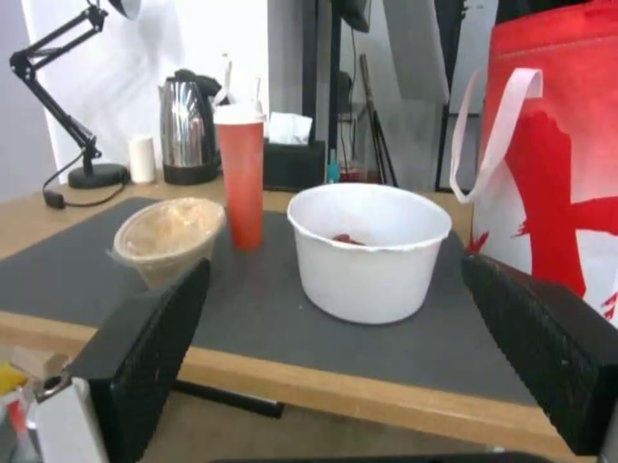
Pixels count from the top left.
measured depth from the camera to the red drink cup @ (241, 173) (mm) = 527
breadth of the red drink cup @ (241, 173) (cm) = 6.7
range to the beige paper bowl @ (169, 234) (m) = 0.530
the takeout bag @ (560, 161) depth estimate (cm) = 32.0
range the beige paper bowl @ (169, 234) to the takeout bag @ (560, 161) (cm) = 54.4
